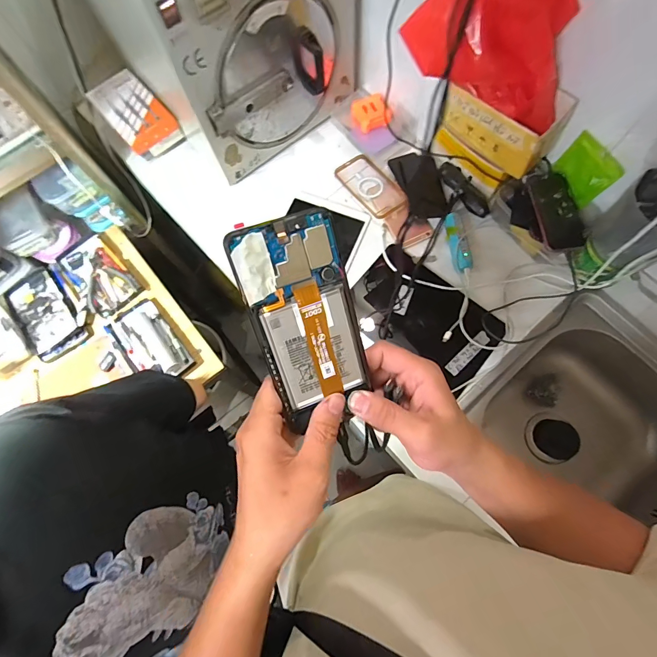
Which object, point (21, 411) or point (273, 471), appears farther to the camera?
point (21, 411)

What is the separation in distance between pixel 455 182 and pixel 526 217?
160 millimetres

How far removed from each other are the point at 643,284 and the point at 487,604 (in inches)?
27.24

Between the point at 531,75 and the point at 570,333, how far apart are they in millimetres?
460

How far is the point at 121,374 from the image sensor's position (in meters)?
0.765

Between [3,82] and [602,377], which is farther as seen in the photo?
[602,377]

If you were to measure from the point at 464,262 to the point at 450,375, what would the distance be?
0.213 meters

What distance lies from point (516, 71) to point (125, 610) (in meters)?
0.891

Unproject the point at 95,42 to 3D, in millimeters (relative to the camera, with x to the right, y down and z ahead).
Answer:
(-435, -534, 743)

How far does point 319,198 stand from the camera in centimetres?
77.9

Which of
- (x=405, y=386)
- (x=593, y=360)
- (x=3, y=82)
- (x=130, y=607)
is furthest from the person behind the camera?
(x=593, y=360)

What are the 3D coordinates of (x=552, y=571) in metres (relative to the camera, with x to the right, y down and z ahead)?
(0.159, 0.172, 0.249)

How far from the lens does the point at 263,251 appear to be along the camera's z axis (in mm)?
243

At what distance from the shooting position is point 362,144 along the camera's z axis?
0.794 meters

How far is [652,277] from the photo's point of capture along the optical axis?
0.664 meters

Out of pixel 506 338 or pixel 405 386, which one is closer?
pixel 405 386

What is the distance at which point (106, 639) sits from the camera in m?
0.441

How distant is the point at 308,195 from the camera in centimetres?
78.3

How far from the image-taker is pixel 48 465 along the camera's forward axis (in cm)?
48.8

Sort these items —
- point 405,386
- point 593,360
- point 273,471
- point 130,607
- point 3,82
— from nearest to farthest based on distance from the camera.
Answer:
point 273,471 < point 405,386 < point 130,607 < point 3,82 < point 593,360

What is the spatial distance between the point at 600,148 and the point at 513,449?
571 mm

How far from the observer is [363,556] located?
35.9cm

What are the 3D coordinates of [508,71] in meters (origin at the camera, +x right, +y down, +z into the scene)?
(0.263, -0.371, 0.546)
